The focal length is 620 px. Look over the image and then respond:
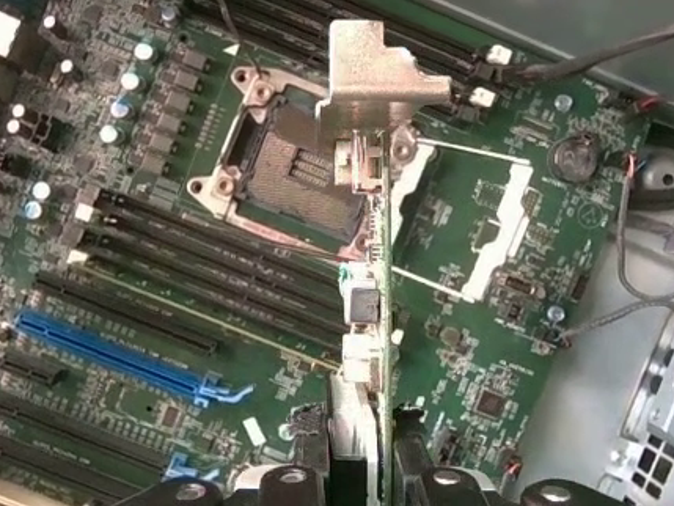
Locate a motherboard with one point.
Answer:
(137, 294)

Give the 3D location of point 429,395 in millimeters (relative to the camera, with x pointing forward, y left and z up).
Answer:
(299, -44, -68)

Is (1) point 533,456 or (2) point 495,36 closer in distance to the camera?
(2) point 495,36

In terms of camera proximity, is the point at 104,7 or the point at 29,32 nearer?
the point at 29,32

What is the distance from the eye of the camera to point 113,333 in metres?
0.289

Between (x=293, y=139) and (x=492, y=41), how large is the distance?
10.4cm

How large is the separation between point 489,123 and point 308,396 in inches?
6.14

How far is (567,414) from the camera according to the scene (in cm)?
31.9

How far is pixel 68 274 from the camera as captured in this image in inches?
11.29

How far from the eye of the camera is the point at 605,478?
0.320 metres

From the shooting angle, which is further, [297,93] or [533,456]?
[533,456]

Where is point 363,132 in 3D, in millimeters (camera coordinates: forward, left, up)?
(141, -6, 27)

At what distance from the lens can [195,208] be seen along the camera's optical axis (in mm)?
289

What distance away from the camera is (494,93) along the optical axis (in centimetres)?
27.6

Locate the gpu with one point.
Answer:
[358, 324]

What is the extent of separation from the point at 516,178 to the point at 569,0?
0.071 meters

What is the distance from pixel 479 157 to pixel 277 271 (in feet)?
0.361

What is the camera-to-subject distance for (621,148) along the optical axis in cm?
30.0

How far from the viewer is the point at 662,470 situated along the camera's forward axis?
294 millimetres
